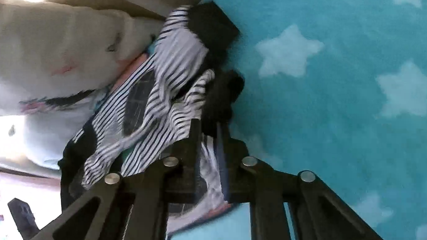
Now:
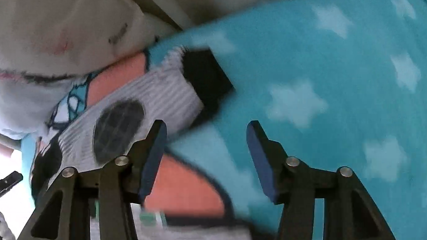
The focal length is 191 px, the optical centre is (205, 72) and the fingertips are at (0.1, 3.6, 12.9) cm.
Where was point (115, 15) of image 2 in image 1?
[107, 27]
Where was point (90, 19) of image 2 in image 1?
[86, 35]
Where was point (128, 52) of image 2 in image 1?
[131, 56]
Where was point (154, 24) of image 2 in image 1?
[146, 24]
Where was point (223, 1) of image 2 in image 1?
out of view
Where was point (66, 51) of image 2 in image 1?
[74, 69]
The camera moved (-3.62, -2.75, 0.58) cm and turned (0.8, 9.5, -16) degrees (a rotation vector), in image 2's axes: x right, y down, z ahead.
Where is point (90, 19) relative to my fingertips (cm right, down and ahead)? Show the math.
In image 1: (86, 35)
Lens distortion: too large to triangulate
Estimated depth ≈ 15.4 cm
Right of the camera ≈ -11.0 cm
Down from the camera ≈ -5.1 cm
Offset = (right, down, depth) − fingertips = (-11.0, -5.1, 15.4) − (0.1, 3.6, 12.9) = (-11.1, -8.7, 2.5) cm
Is that point where the fingertips would close? no
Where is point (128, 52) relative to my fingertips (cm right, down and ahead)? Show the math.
In image 1: (131, 56)
Lens distortion: small
Without the rotation = (131, 56) rotated by (-0.8, -9.5, 16) degrees = (100, 32)
Parallax in x = 100 − 128 = -28 px
Pixels from centre = 100 − 205 = -105 px
Depth = (focal length × move right − pixels from centre × move ahead) ÷ parallax = (191 × (-3.62) − (-105) × 0.58) ÷ (-28) = (-691.42 − (-60.9)) ÷ (-28) = -630.52 ÷ (-28) = 22.5 cm
Right of the camera ≈ -9.6 cm
Down from the camera ≈ -2.5 cm
Offset = (right, down, depth) − fingertips = (-9.6, -2.5, 22.5) − (0.1, 3.6, 12.9) = (-9.7, -6.1, 9.6) cm
Is that point where the fingertips would close? no
